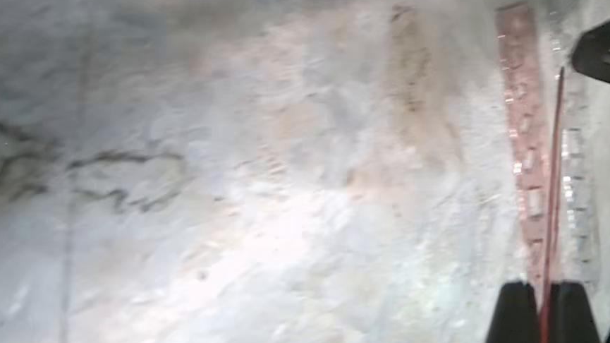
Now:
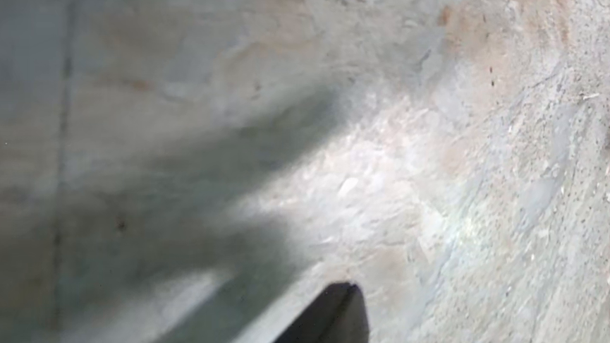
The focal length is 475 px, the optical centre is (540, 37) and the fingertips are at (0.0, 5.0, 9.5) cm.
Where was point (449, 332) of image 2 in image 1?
out of view
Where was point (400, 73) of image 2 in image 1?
[316, 233]
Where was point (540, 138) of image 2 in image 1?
[447, 245]
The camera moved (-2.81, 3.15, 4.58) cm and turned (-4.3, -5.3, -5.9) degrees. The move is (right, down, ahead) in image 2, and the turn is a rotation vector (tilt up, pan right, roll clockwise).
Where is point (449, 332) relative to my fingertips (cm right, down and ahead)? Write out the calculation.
Match in image 1: out of view, so can't triangulate
Estimated depth ≈ 14.4 cm
Right of the camera ≈ -2.8 cm
Down from the camera ≈ 8.4 cm
From the fingertips = (right, down, depth) - fingertips = (-2.8, 8.4, 14.4) - (0.0, 5.0, 9.5) = (-2.8, 3.4, 4.9) cm
Between the fingers? no
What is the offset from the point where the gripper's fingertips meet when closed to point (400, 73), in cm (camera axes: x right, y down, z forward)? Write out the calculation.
Match in image 1: (316, 233)
Lens distortion: small, but non-square pixels can throw off triangulation
Estimated depth ≈ 11.6 cm
Right of the camera = (x - centre x) · depth / focal length = (400 - 540) · 11.6 / 475 = -3.4 cm
Down from the camera = (y - centre y) · depth / focal length = (73 - 37) · 11.6 / 475 = 0.9 cm
From the fingertips = (right, down, depth) - fingertips = (-3.4, 0.9, 11.6) - (0.0, 5.0, 9.5) = (-3.4, -4.1, 2.1) cm
Between the fingers? no
